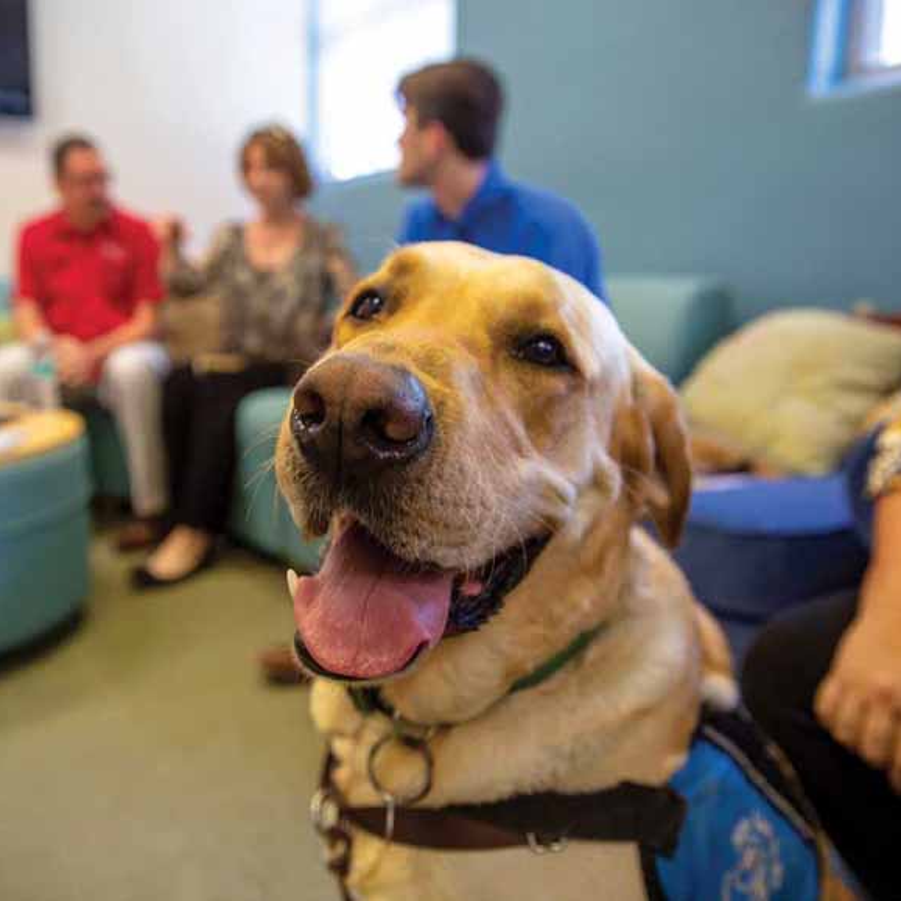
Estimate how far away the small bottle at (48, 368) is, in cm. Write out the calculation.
Opposite edges: (40, 338), (50, 408)
True span ~ 26.3 cm
Apparent span = sqrt((50 - 40)**2 + (408 - 338)**2) = 71 px
Focal length ~ 780 px
Distance from the camera = focal length * true span / apparent span = 780 * 26.3 / 71 = 288.9 cm
